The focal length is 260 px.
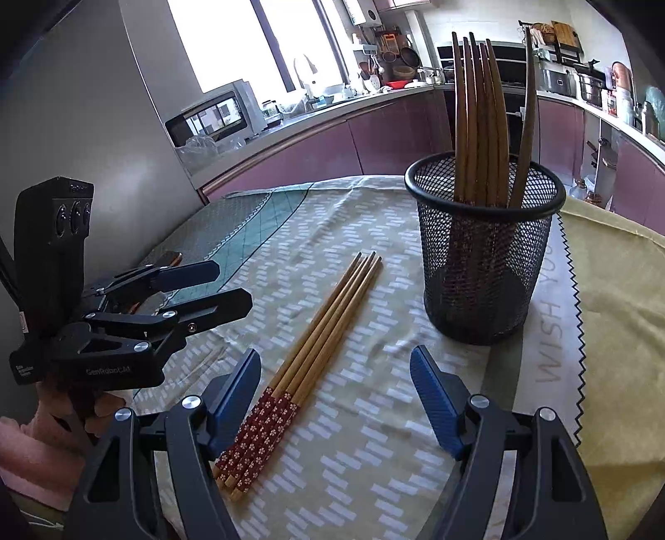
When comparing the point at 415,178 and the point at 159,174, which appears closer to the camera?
the point at 415,178

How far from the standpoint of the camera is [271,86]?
1297 millimetres

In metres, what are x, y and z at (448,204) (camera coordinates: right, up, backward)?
(0.047, 0.034, -0.094)

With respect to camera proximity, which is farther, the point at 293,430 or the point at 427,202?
the point at 293,430

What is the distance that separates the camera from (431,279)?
0.149 meters

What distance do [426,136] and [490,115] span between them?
6.573ft

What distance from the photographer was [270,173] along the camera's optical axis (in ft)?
2.514

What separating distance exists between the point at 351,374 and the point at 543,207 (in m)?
0.145

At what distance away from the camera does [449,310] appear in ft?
0.481

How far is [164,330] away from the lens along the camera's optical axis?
0.344 feet

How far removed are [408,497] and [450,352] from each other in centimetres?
9.4

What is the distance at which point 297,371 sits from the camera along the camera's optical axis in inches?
6.70

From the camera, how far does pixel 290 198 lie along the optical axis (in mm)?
388

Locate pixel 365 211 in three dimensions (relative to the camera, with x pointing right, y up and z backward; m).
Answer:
(0.039, 0.093, -0.302)

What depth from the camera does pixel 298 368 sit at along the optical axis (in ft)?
0.563

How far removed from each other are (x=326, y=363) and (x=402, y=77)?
2.810 metres

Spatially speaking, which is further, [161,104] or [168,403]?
[161,104]
